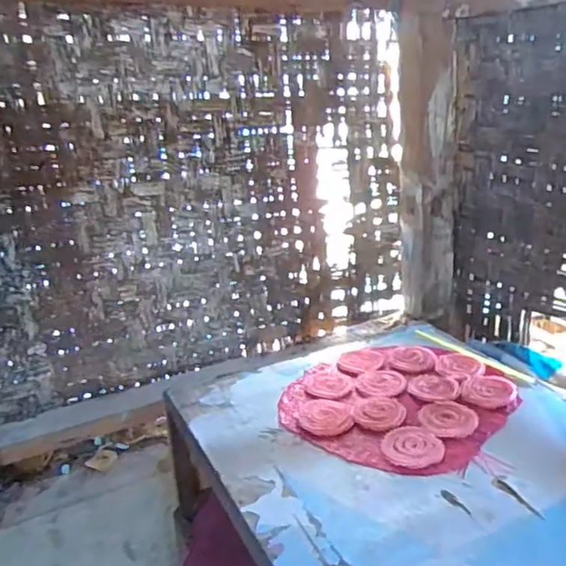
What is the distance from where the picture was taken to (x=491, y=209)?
120.5cm

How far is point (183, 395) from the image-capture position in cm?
92.1

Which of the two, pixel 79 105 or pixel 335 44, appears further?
pixel 335 44

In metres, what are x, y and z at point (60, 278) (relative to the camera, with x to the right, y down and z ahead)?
(-0.419, -0.009, 1.088)

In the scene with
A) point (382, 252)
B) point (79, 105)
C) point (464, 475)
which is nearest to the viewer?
point (464, 475)

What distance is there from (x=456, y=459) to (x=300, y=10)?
0.875 m

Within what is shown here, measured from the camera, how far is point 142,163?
3.630 ft

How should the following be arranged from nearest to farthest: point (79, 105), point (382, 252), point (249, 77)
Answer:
point (79, 105)
point (249, 77)
point (382, 252)

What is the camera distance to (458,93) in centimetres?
118.5

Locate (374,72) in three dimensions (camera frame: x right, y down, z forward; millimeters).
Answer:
(197, -450, 1239)

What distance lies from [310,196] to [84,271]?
1.650 feet

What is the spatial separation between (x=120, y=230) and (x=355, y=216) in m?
0.523

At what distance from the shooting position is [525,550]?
60.2 centimetres

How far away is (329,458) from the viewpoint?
766 mm

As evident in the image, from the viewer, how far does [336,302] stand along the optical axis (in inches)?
53.15

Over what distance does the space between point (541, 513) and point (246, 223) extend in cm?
79.7

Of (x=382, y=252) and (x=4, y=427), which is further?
(x=382, y=252)

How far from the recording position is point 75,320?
112.1 centimetres

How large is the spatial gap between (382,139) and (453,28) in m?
0.266

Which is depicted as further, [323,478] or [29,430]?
[29,430]

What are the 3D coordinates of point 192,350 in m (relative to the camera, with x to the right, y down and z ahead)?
(-0.194, 0.144, 1.231)

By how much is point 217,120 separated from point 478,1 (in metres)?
0.532

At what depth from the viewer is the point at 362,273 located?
4.472 ft
